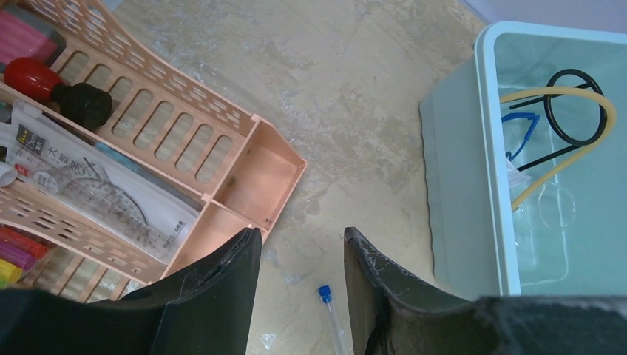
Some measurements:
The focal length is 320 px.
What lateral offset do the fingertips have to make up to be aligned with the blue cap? Right: 1.6cm
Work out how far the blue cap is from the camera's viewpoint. 35.9cm
